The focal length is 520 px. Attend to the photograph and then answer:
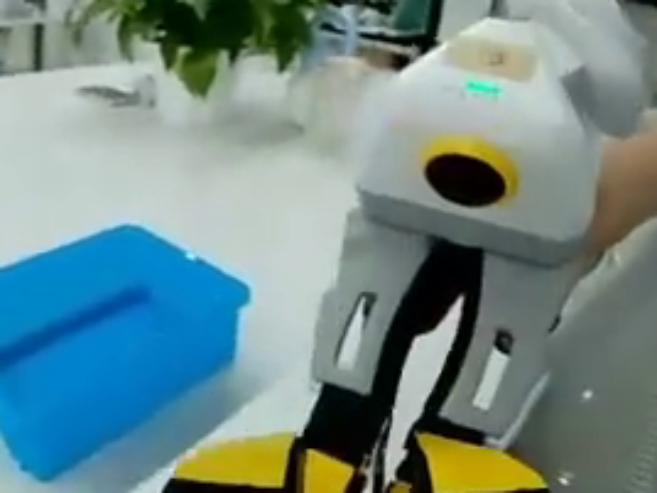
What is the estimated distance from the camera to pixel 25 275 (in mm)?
286

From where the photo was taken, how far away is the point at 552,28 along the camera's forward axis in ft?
0.42

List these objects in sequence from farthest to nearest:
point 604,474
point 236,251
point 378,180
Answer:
point 236,251, point 604,474, point 378,180

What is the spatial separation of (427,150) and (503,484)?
0.08 m

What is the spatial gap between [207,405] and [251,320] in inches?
3.69

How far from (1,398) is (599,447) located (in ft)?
1.02

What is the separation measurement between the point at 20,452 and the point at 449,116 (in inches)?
9.10

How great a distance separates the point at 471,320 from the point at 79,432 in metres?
0.19

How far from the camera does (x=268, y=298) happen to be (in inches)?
15.73

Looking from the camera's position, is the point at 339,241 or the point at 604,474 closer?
the point at 604,474

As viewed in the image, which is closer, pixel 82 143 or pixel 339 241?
pixel 339 241

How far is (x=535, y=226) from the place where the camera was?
0.459 ft

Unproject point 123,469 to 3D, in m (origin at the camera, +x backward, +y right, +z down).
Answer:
(-0.233, -0.105, 0.116)

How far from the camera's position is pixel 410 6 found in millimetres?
1778

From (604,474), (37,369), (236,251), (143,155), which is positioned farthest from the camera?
(143,155)

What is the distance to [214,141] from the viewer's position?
0.73 m

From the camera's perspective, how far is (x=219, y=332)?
29.7 centimetres

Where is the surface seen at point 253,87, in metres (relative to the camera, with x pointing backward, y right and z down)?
(-1.143, -0.176, -0.363)

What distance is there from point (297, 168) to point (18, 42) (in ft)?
11.02

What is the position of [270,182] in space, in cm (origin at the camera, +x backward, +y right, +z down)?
(-62.2, -7.0, -7.6)

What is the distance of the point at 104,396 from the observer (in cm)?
22.7

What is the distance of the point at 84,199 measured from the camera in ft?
1.63
